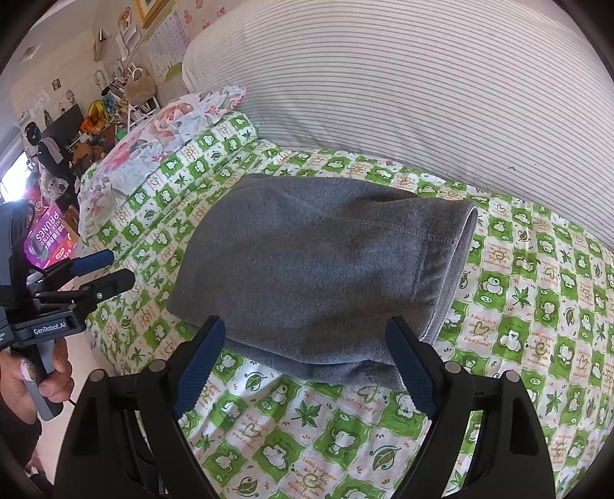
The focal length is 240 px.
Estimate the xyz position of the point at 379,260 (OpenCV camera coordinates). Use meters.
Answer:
(0.060, 0.005, 0.186)

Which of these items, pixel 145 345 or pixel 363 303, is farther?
pixel 145 345

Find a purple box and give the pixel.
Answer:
(46, 242)

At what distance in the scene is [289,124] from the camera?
0.492 metres

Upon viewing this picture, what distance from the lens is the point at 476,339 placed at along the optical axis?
0.166 meters

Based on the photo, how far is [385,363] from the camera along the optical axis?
0.161 m

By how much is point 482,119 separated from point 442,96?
7.4 cm

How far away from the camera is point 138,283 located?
327mm

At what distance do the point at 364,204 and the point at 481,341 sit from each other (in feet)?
0.575

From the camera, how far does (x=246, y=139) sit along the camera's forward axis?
1.607 feet

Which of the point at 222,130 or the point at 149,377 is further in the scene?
the point at 222,130

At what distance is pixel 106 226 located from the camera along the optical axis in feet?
1.113

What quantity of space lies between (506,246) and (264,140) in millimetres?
488

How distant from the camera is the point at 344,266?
19.6 centimetres

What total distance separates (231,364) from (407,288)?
19.3 centimetres

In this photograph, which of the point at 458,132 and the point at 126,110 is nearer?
the point at 458,132

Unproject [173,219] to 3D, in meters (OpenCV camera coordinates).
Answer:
(-0.253, -0.068, 0.404)

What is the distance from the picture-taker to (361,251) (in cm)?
19.1
